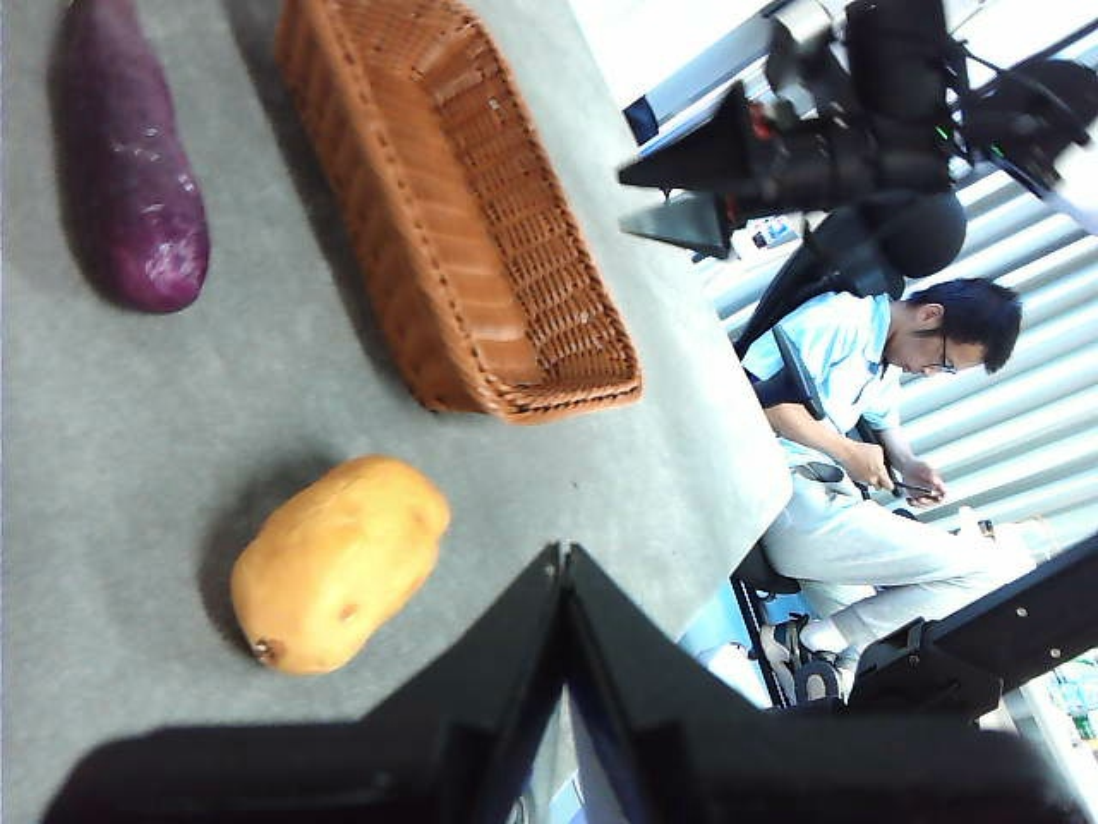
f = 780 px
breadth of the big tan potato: 2 inches
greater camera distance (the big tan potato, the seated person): the seated person
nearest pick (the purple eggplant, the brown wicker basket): the purple eggplant
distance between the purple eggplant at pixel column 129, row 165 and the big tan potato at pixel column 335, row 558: 6 inches
